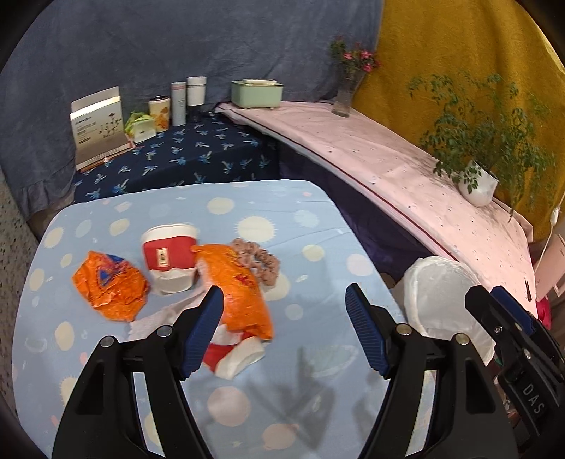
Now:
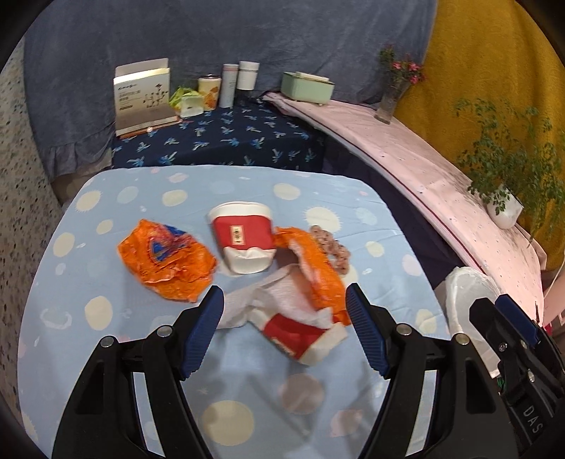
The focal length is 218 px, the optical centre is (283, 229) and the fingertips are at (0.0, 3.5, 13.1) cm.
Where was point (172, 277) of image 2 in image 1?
[109, 301]
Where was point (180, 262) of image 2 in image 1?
[116, 287]
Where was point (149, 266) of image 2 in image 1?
[98, 292]
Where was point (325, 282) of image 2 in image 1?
[231, 298]
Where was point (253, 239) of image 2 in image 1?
[176, 260]
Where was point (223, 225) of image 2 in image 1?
[150, 250]
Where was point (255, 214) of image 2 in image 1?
[178, 235]
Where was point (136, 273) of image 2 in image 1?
[87, 299]
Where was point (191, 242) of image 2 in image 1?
[128, 267]
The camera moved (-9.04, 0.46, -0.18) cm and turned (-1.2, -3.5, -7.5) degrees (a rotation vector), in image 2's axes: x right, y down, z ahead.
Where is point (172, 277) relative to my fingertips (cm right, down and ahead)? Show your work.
Match in image 1: (109, 301)
Lens distortion: too large to triangulate
Depth ≈ 21.0 cm
Right of the camera ≈ -12.0 cm
Down from the camera ≈ 5.2 cm
From the fingertips = (right, down, depth) - fingertips = (-12.0, 5.2, 21.0) - (0.0, 3.5, 13.1) = (-12.0, 1.7, 7.9) cm
Is that point where the fingertips would close? no
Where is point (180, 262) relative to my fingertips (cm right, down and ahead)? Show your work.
Match in image 1: (116, 287)
Lens distortion: too large to triangulate
Depth ≈ 22.9 cm
Right of the camera ≈ -11.8 cm
Down from the camera ≈ 3.9 cm
From the fingertips = (right, down, depth) - fingertips = (-11.8, 3.9, 22.9) - (0.0, 3.5, 13.1) = (-11.8, 0.4, 9.8) cm
Is that point where the fingertips would close? no
